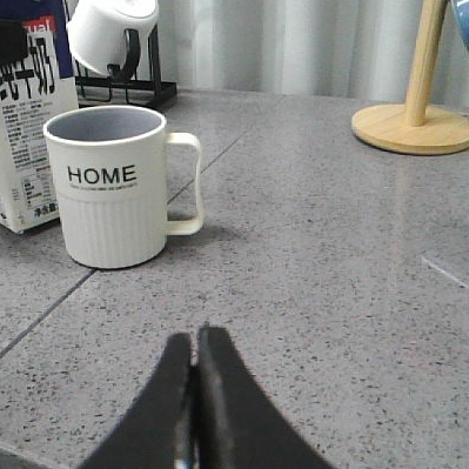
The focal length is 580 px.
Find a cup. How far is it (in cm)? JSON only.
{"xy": [107, 148], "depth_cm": 35.9}
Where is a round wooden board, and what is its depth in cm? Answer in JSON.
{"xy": [447, 133], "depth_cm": 59.5}
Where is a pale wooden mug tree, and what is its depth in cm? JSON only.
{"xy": [413, 127], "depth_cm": 61.3}
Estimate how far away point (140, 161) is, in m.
0.373
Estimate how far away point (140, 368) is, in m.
0.318
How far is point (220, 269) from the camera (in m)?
0.404
